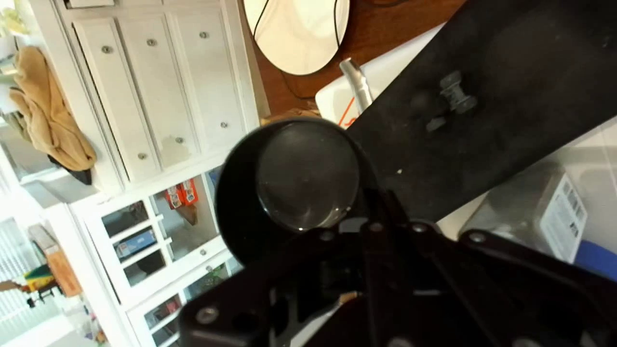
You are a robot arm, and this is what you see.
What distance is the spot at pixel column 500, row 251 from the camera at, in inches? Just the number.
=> 4.4
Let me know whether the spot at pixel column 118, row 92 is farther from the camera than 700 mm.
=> Yes
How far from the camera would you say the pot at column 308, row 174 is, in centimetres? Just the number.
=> 19.0
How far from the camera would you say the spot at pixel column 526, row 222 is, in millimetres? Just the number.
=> 176
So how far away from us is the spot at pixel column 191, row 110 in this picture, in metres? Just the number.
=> 1.688
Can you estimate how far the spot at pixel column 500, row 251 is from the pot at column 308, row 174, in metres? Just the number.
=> 0.102
